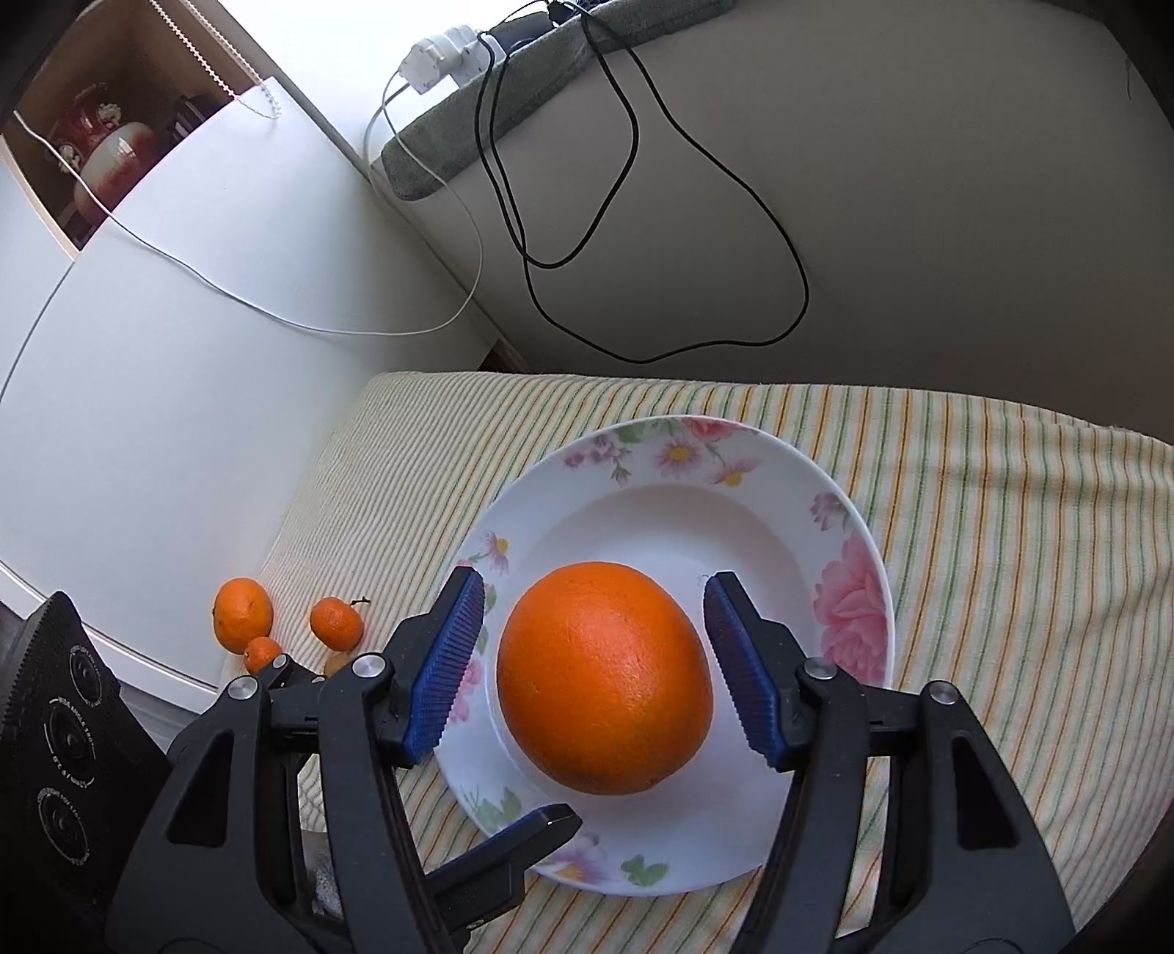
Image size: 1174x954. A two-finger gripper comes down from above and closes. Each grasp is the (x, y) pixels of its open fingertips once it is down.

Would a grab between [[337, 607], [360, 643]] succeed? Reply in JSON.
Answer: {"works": true}

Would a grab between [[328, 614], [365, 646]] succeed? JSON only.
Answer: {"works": true}

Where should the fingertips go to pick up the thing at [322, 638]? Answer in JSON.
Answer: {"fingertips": [[321, 671], [374, 584]]}

